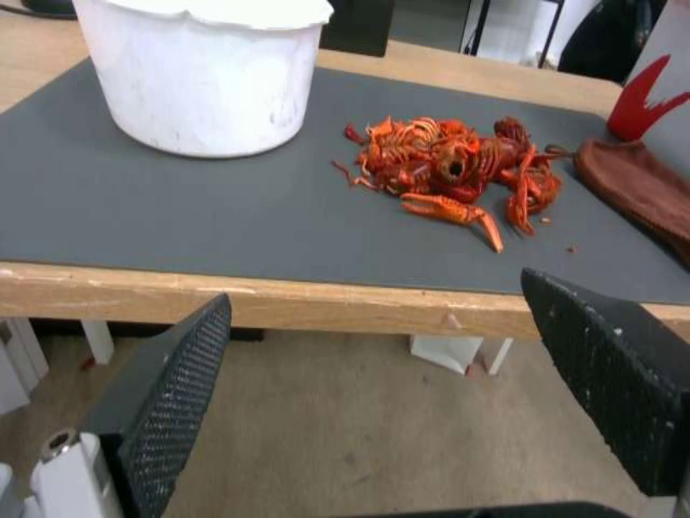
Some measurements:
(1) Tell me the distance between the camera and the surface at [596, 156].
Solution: 42.8 centimeters
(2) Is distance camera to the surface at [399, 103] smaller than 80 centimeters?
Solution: yes
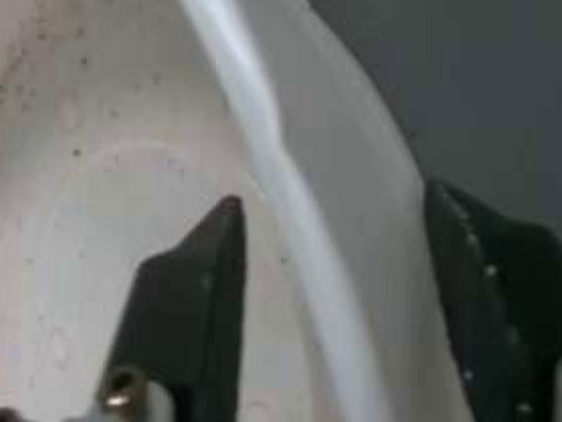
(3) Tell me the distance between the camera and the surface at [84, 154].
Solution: 18.0 centimeters
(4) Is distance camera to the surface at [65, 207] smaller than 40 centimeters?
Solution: yes
